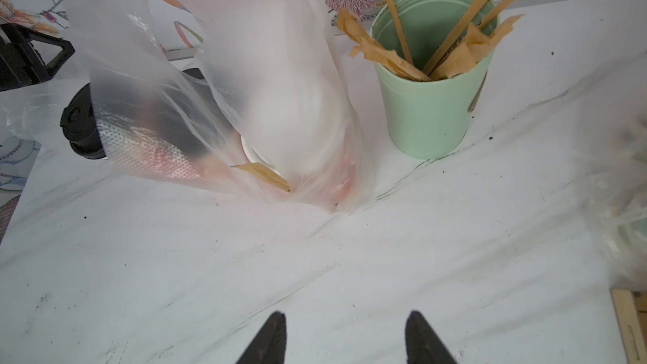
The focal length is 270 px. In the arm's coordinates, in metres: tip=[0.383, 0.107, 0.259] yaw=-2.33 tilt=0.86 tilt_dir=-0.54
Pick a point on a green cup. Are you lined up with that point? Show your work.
Green cup: at (429, 113)
Spot straight below the gripper: (395, 299)
Offset right in the image ≈ 0.049 m
Offset up in the image ≈ 0.154 m
Image right, in the arm's axes = (cos(yaw), sin(yaw)) = (cos(-2.33), sin(-2.33)) = (-0.688, -0.725)
Image up, in the arm's axes = (-sin(yaw), cos(yaw)) = (0.725, -0.688)
Move = offset right · image right + offset up · image up = 0.049 · (-0.688, -0.725) + 0.154 · (0.725, -0.688) = (0.078, -0.141) m
Goal = tip + move = (0.383, 0.107) + (0.078, -0.141) = (0.461, -0.034) m
Length of the move = √(0.078² + (-0.141)²) = 0.161 m
Lined up (within 0.02 m)? 0.161 ≥ 0.02, so no
